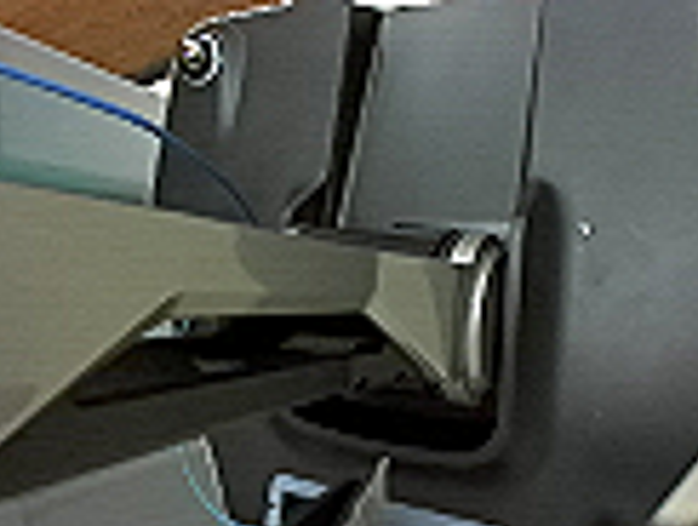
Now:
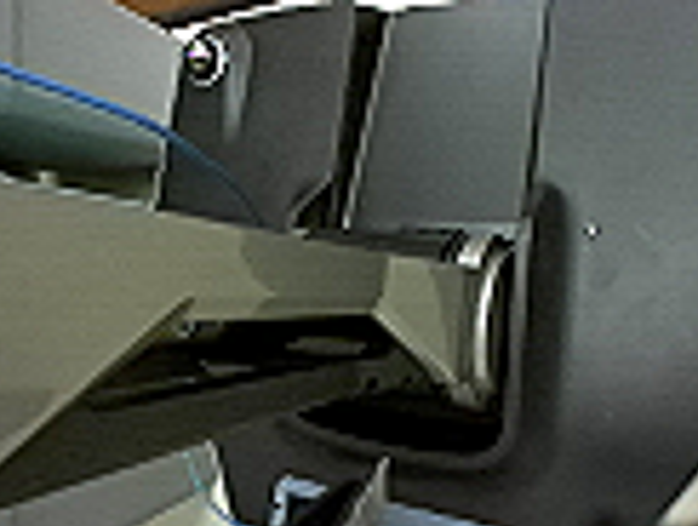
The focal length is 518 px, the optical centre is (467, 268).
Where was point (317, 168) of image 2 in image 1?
[311, 167]
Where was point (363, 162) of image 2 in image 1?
[357, 161]
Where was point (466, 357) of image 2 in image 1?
[460, 354]
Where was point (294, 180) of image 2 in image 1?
[288, 178]
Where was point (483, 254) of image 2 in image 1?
[477, 250]
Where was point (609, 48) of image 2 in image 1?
[602, 48]
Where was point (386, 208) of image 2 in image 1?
[380, 207]
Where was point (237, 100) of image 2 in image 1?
[231, 99]
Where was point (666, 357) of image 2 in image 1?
[660, 354]
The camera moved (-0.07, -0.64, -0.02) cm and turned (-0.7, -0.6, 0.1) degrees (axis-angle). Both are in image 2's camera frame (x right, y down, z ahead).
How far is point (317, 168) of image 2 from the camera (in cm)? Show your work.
Same point in image 1: (311, 167)
Lens distortion: small
Corrected for the turn = (311, 167) rotated by (0.7, 0.6, -0.1) degrees = (316, 161)
Parallax in y = 161 - 168 = -7 px, too small to triangulate
Estimated depth: about 48.5 cm
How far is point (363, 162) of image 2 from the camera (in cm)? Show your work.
Same point in image 1: (357, 161)
Lens distortion: small
Corrected for the turn = (357, 161) rotated by (0.7, 0.6, -0.1) degrees = (362, 155)
Parallax in y = 155 - 162 = -7 px, too small to triangulate
Estimated depth: about 49.7 cm
